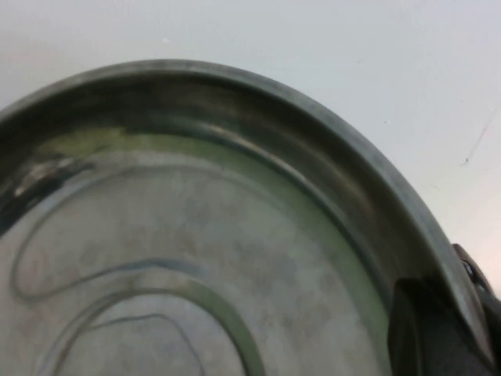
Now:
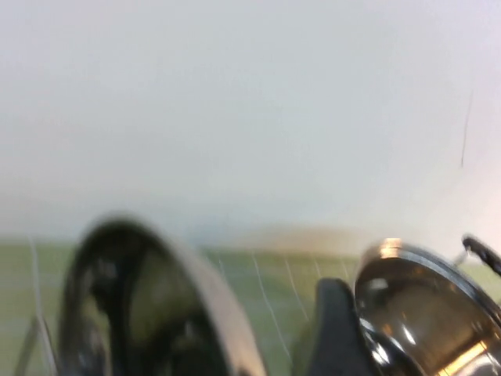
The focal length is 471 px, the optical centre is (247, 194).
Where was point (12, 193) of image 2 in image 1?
out of view
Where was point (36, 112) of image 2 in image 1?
out of view
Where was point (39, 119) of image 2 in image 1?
out of view
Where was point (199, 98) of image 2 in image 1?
out of view
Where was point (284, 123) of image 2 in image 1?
[283, 35]
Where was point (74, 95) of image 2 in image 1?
out of view
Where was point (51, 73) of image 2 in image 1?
out of view
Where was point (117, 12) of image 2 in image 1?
out of view
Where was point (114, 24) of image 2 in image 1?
out of view
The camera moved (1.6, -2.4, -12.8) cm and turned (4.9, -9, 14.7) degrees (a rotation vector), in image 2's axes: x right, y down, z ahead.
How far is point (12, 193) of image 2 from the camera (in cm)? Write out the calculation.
In image 1: out of view, so can't triangulate
Depth: about 43.0 cm
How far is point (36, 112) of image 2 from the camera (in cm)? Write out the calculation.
In image 1: out of view, so can't triangulate
Depth: about 38.0 cm
